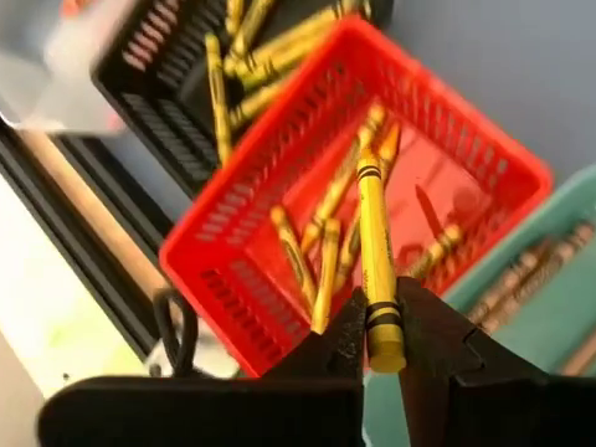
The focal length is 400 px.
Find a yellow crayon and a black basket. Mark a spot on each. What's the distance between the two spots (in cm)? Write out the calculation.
Yellow crayon: pixel (342, 178), depth ≈ 22.2 cm
Black basket: pixel (152, 85), depth ≈ 25.1 cm
Difference across the image ≈ 13.4 cm
Depth difference = 25.1 − 22.2 = 2.9 cm
Total distance = √(difference across the image² + depth difference²) = √(13.4² + 2.9²) = 13.7 cm
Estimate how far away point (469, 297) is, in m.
0.20
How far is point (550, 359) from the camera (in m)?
0.19
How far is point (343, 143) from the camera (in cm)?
22.6
